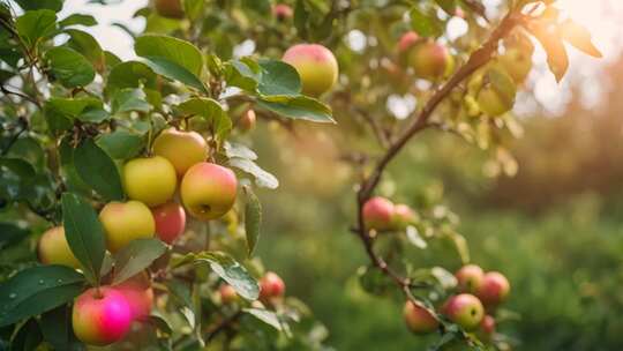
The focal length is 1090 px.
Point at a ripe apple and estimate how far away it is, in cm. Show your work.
Position in the image: (100, 316)
Opposite edges: (76, 335), (125, 298)
Span in pixels = √((125 − 76)² + (335 − 298)²) = 61 px
Real span ≈ 6.1 cm
Distance = focal length × real span ÷ span in pixels = 1090 × 6.1 ÷ 61 = 109.0 cm
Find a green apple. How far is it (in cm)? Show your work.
Position in the image: (208, 191)
Opposite edges: (190, 214), (225, 167)
Span in pixels = √((225 − 190)² + (214 − 167)²) = 59 px
Real span ≈ 5.8 cm
Distance = focal length × real span ÷ span in pixels = 1090 × 5.8 ÷ 59 = 107.2 cm
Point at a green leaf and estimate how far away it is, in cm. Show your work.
Position in the image: (83, 234)
Opposite edges: (70, 193), (98, 283)
Span in pixels = √((98 − 70)² + (283 − 193)²) = 94 px
Real span ≈ 9.4 cm
Distance = focal length × real span ÷ span in pixels = 1090 × 9.4 ÷ 94 = 109.0 cm
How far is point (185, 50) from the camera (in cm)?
109.6
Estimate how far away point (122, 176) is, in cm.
114.1
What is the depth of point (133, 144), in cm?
113.4
